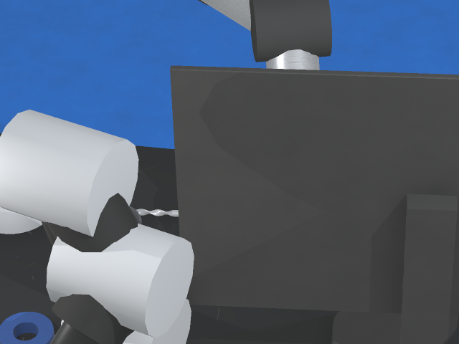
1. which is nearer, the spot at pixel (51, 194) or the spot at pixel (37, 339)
the spot at pixel (51, 194)
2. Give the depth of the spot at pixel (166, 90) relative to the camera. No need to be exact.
4.0 m
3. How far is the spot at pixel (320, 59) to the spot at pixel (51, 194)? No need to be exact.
2.2 m
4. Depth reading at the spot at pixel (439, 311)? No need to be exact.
2.2 m
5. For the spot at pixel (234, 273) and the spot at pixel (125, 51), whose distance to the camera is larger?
the spot at pixel (125, 51)
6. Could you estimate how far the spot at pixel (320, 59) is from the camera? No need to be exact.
4.0 m
